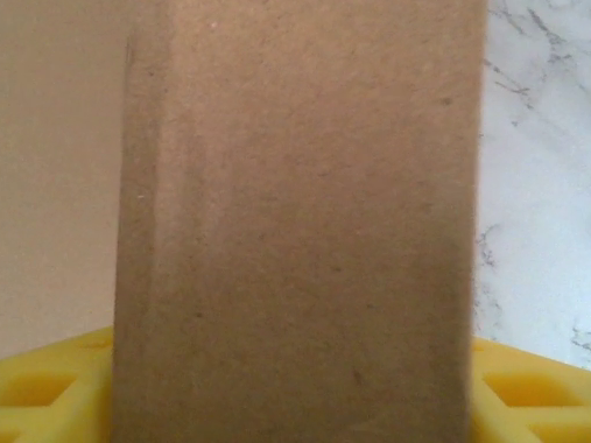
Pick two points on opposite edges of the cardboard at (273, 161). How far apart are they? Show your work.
Actual span ≈ 4.6 cm
Opposite edges: (124, 155), (474, 170)
Span in the image = √((474 - 124)² + (170 - 155)²) = 350 px
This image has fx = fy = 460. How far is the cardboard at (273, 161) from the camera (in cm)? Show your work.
Distance from the camera = focal length · actual span / span in the image = 460 · 4.6 / 350 = 6.0 cm
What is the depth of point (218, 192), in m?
0.061
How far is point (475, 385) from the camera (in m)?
0.065
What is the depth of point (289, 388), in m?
0.060
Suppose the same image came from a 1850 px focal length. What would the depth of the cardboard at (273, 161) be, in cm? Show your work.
Distance from the camera = focal length · actual span / span in the image = 1850 · 4.6 / 350 = 24.3 cm
